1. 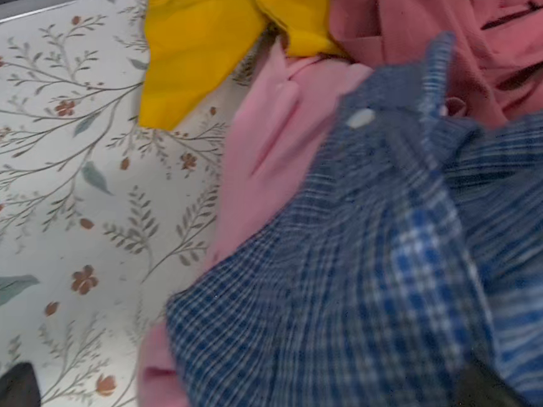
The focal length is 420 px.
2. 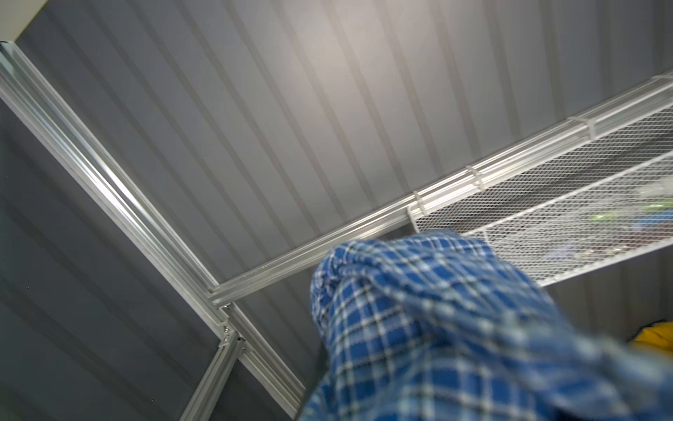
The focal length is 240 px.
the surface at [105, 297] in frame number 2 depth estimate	0.35m
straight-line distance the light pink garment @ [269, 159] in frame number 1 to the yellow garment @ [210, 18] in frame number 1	0.17m
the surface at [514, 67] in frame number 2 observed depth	0.31m
